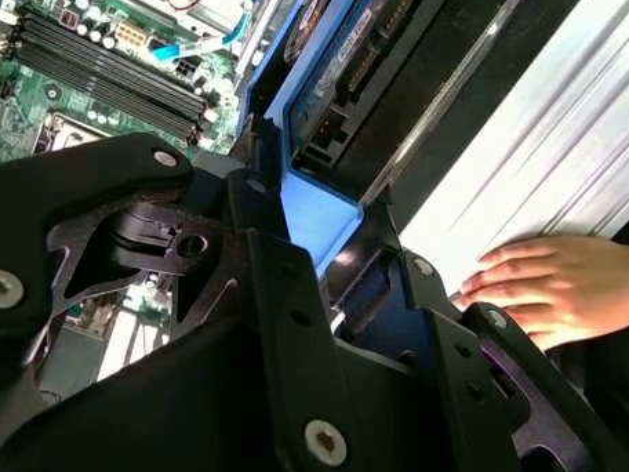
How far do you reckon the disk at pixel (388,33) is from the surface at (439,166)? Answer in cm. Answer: 13.0 cm.
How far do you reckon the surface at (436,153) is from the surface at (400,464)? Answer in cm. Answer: 19.0 cm.
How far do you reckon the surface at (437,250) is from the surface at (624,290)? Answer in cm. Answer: 15.7 cm.
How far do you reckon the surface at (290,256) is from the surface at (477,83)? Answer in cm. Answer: 16.9 cm.
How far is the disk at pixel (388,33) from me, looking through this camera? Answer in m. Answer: 0.128 m.
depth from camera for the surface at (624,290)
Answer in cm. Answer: 47.6 cm.
